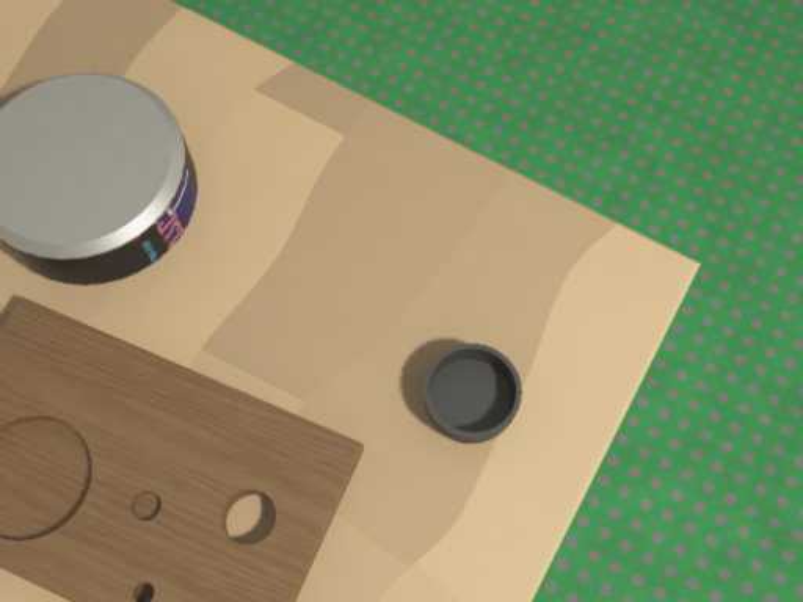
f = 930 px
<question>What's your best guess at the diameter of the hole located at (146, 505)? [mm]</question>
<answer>11 millimeters.</answer>
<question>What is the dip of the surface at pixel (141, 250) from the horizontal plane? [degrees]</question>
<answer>90°.</answer>
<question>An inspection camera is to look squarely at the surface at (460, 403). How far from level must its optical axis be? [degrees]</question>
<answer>90°.</answer>
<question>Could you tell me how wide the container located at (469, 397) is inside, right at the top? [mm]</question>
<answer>33 millimeters.</answer>
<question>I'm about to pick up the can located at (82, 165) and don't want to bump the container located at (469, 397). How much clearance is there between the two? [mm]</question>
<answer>119 millimeters.</answer>
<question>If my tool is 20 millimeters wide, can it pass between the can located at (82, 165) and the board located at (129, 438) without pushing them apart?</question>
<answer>Nope.</answer>
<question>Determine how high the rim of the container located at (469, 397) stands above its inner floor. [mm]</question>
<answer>12 millimeters.</answer>
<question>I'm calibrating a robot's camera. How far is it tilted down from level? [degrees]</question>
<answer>68°.</answer>
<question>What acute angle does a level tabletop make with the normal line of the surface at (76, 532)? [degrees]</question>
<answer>90°.</answer>
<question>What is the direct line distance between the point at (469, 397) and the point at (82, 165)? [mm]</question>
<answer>177 millimeters.</answer>
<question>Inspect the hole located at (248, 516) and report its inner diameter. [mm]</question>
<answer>20 millimeters.</answer>
